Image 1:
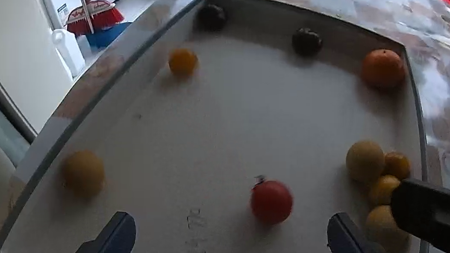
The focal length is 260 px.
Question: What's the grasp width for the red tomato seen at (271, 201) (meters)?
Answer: 0.022

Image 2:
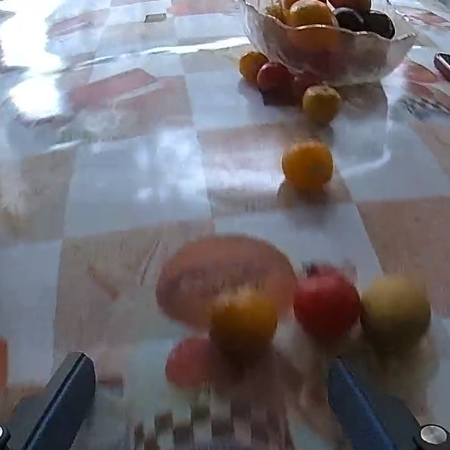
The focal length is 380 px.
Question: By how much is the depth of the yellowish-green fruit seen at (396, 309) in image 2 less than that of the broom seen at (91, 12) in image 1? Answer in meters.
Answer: 0.864

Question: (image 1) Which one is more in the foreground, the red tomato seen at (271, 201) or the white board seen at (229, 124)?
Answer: red tomato

